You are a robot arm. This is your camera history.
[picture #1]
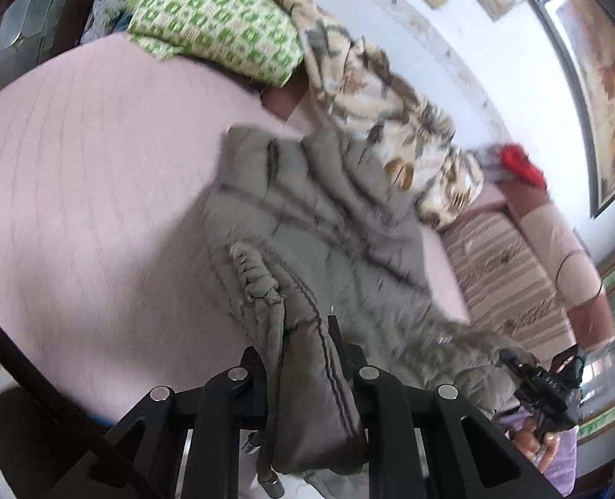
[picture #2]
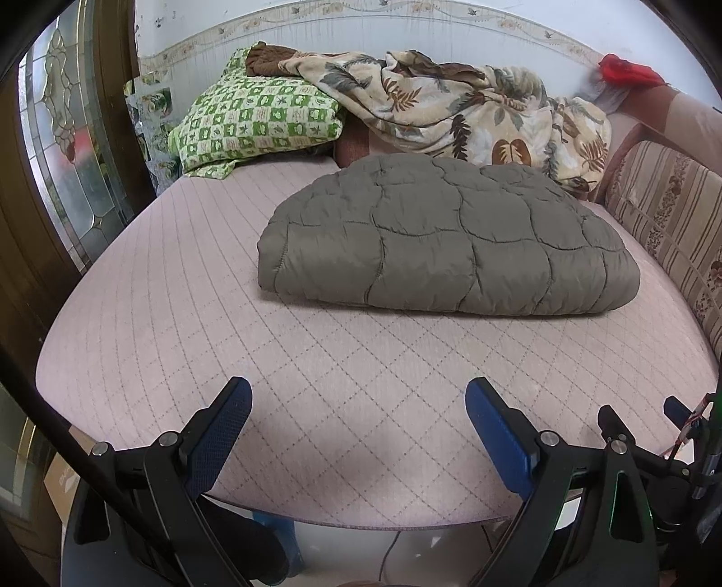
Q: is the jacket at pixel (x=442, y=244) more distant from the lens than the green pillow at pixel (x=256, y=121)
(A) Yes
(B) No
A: B
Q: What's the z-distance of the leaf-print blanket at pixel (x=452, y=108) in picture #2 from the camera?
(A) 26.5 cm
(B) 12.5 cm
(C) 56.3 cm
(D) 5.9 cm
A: C
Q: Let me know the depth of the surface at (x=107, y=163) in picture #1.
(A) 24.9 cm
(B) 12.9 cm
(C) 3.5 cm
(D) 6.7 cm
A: A
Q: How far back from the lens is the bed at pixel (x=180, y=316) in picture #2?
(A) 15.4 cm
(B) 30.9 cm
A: B
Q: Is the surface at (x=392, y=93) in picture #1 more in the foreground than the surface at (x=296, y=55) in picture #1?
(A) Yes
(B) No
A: B
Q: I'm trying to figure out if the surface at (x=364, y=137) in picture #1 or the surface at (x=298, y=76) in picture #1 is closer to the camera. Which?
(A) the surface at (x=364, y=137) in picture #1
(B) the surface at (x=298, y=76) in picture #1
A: B
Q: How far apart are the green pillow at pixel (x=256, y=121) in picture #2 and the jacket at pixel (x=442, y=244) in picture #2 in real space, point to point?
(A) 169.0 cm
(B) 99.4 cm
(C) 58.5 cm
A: C
